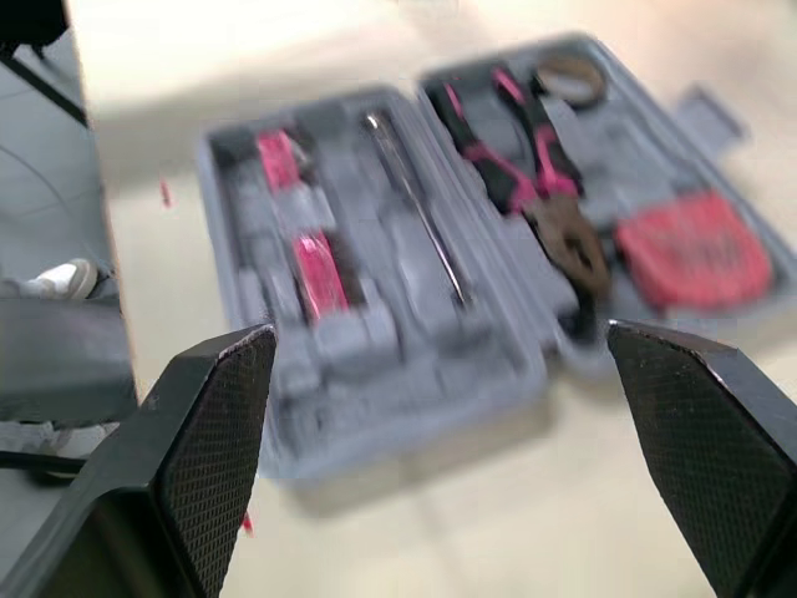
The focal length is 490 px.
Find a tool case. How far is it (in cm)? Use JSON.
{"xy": [377, 376], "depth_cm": 20.3}
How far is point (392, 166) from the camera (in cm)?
26.3
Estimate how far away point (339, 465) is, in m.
0.180
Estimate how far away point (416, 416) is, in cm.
18.6
